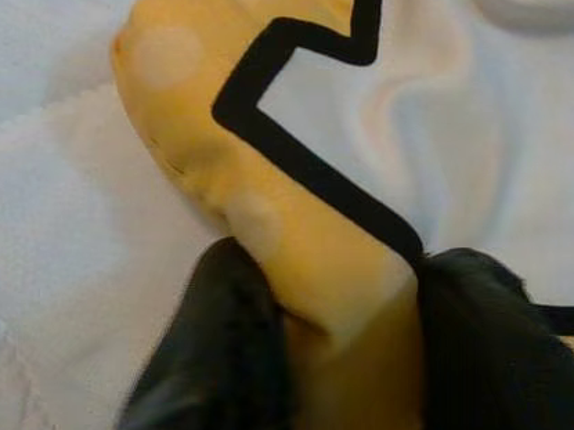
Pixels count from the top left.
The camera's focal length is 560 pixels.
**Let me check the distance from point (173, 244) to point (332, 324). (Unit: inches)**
1.4 in

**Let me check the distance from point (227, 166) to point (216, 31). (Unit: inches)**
0.9 in

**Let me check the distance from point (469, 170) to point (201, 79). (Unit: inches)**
2.1 in

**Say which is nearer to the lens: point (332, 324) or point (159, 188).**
point (332, 324)

